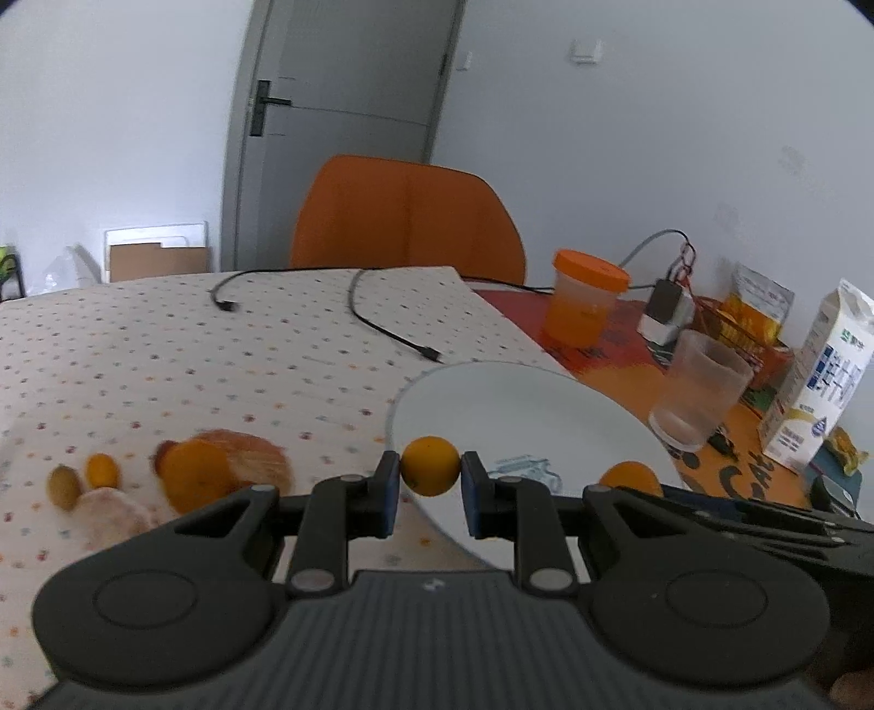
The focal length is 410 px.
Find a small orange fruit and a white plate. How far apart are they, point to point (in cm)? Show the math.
Small orange fruit: at (429, 465), depth ≈ 13.8 cm
White plate: at (524, 414), depth ≈ 32.5 cm
Gap across the image ≈ 7.5 cm
Depth gap = 32.5 − 13.8 = 18.7 cm
Straight-line distance = √(gap across the image² + depth gap²) = √(7.5² + 18.7²) = 20.1 cm
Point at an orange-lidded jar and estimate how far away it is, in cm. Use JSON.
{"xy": [584, 305], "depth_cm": 48.2}
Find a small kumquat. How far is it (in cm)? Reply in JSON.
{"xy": [102, 471], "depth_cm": 17.5}
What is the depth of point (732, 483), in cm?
31.8
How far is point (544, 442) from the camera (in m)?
0.310
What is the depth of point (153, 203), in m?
1.270
